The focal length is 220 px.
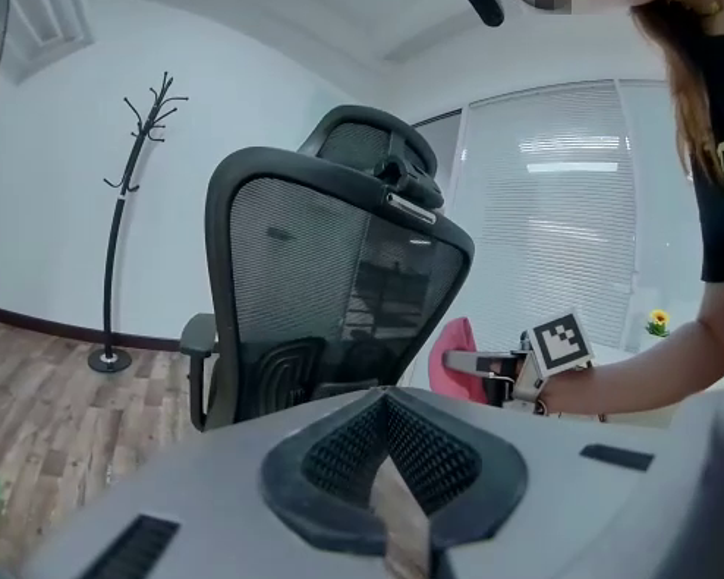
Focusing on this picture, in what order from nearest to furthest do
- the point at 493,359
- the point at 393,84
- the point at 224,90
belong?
the point at 493,359, the point at 224,90, the point at 393,84

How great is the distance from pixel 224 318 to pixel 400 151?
1.393 ft

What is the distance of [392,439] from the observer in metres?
0.10

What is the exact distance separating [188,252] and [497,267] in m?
1.95

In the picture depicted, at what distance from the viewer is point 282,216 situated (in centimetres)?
27.9

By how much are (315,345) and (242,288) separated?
0.582ft

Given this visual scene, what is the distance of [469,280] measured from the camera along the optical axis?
4.108ft

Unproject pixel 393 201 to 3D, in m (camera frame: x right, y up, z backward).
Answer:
(0.042, 0.120, -0.284)

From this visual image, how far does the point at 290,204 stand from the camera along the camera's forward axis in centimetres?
27.5

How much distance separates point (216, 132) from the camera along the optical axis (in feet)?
3.84

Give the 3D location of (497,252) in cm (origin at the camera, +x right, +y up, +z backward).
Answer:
(78.2, 20.5, -113.2)

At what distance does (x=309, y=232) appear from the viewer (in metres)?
0.30

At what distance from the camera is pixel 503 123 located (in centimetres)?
110.0

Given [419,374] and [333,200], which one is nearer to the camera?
[333,200]

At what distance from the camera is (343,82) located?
5.363ft

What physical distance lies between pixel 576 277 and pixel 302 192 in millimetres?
1232

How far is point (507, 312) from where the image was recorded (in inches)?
41.64

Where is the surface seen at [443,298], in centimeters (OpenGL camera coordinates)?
(18.6, -2.2, -48.7)

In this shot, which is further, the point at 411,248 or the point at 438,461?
the point at 411,248

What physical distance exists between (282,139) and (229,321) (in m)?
1.71

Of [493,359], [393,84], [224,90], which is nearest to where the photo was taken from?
[493,359]

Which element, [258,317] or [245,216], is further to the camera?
[258,317]

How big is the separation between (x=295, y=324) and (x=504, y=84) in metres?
2.05
